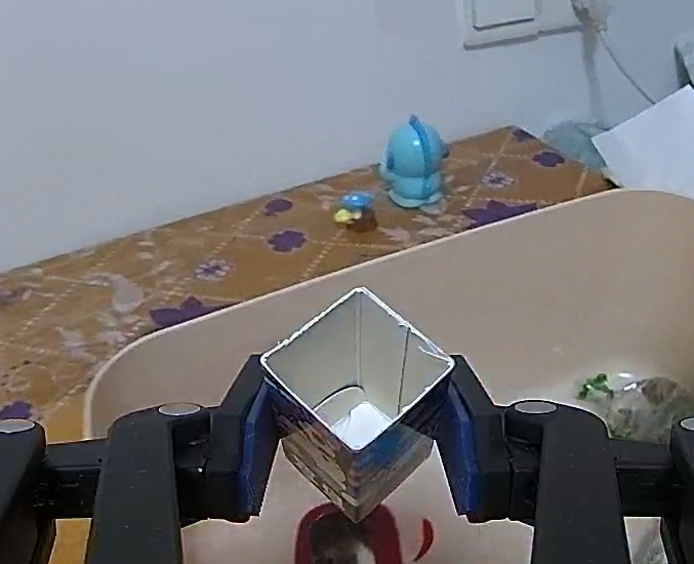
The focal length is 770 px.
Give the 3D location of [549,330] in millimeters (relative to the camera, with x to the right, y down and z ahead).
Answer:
(105, 27, 388)

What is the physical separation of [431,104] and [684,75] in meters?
0.358

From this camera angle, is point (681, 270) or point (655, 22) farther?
point (655, 22)

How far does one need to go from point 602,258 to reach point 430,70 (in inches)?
13.40

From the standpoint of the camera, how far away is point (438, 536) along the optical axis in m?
0.342

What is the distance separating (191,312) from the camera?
516mm

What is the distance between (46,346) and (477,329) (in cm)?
29.5

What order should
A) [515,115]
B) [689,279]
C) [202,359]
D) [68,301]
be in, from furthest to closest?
1. [515,115]
2. [68,301]
3. [689,279]
4. [202,359]

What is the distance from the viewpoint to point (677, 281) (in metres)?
0.371

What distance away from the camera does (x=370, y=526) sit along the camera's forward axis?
0.965 feet

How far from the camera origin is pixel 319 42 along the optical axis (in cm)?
60.4

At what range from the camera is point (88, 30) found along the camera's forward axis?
51.9 centimetres

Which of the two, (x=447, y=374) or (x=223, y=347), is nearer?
(x=447, y=374)

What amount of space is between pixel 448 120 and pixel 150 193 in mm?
283

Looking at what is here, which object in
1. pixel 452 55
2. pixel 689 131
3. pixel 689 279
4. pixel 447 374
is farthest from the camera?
pixel 452 55

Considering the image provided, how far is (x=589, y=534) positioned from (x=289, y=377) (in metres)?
0.069

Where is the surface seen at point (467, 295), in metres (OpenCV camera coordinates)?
(0.057, 0.007, 0.357)

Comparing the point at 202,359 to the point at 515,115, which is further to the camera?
the point at 515,115

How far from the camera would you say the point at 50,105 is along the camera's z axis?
53.3 centimetres

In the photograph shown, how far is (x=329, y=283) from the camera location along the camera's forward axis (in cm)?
32.5

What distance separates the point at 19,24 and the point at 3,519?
507 millimetres

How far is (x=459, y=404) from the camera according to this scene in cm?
11.7

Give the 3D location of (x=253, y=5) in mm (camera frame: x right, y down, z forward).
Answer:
(-73, -214, 565)
